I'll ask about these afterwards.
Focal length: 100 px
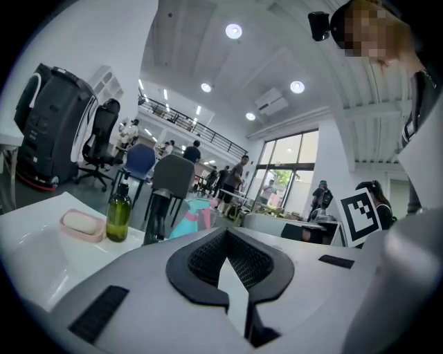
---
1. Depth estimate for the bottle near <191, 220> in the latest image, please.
It's 0.24 meters away.
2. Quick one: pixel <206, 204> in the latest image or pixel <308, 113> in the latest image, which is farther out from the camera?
My answer is pixel <308, 113> in the latest image.
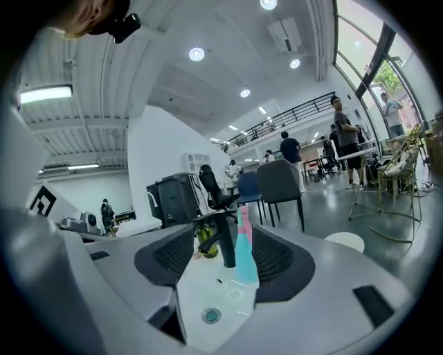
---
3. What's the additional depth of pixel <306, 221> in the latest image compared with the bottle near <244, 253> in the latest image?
About 0.88 meters.
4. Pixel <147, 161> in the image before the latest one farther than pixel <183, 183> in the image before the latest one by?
Around 0.30 meters, I think.
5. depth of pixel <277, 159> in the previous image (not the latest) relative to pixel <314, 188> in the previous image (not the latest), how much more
Pixel <277, 159> in the previous image (not the latest) sits 2.24 meters further back.
